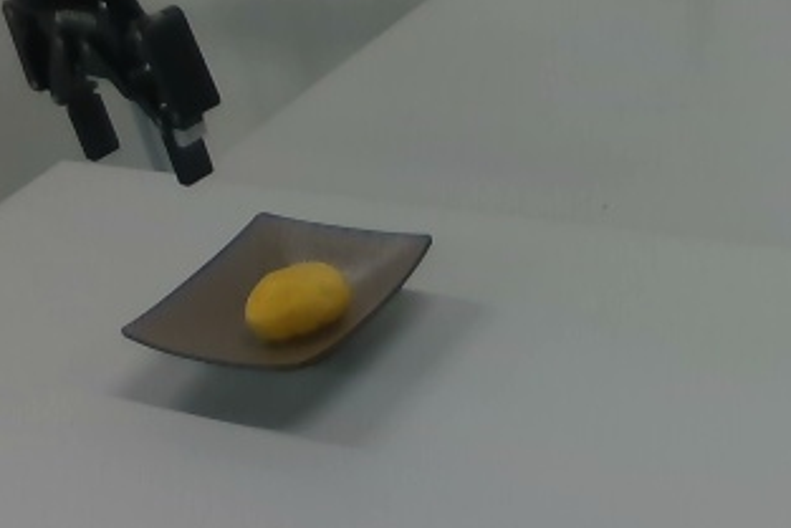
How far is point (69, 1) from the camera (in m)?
0.83
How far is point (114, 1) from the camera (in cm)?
83.7
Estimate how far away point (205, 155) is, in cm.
88.2
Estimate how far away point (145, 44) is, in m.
0.83
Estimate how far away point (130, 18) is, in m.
0.85
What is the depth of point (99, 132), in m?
0.94
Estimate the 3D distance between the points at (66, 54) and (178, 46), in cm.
8.3
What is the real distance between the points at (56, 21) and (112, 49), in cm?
4.8
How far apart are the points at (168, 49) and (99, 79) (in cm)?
7.3
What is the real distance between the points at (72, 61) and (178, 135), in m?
0.08
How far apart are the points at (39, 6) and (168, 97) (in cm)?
8.3
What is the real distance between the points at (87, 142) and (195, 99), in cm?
12.2
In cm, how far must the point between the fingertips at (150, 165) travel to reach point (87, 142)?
4.7
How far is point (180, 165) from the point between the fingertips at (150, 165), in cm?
5.2
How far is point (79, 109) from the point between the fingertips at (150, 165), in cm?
5.6
